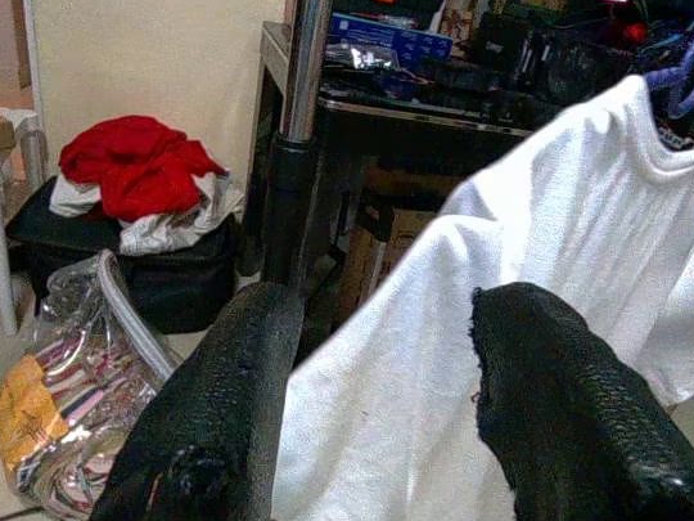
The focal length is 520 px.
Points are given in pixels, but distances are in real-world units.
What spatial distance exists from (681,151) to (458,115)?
0.472 m

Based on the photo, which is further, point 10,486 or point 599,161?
point 10,486

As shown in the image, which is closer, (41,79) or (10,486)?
(10,486)

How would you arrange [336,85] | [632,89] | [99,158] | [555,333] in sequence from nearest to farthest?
[555,333] → [632,89] → [336,85] → [99,158]

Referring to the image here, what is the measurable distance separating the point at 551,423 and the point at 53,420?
98.3 centimetres

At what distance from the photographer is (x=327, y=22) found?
318 millimetres

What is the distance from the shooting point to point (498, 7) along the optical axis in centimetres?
128.8

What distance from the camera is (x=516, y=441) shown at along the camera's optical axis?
0.278 feet

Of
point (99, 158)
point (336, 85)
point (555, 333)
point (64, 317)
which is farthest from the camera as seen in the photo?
point (99, 158)

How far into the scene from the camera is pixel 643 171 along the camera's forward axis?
0.296 meters

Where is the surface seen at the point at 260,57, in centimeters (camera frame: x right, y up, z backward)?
(-22.8, 53.2, -135.3)

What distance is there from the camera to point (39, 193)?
1.289 metres

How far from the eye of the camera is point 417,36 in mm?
1078

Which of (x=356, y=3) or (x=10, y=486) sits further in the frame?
(x=356, y=3)

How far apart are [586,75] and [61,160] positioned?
1188mm

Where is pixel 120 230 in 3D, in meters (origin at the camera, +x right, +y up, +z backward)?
(-0.537, 0.070, -1.230)

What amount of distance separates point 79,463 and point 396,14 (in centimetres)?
104.9

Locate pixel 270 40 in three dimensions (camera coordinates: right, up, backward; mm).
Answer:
(-167, 477, -1120)

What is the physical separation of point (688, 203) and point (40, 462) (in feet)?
3.094

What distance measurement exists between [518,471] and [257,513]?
4.2cm

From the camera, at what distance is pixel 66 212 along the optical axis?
1244 mm

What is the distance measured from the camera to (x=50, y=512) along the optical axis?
0.833 metres

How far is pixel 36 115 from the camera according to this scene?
4.228ft
